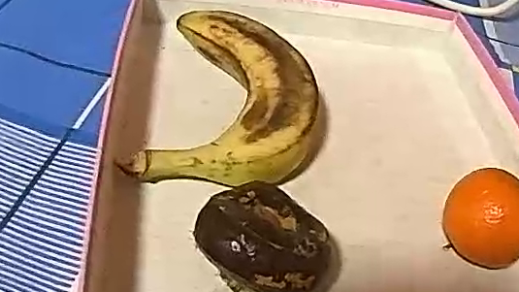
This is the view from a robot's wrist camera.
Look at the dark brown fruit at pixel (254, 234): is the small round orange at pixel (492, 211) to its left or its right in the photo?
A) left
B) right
B)

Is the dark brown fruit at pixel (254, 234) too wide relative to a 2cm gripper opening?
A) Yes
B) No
A)

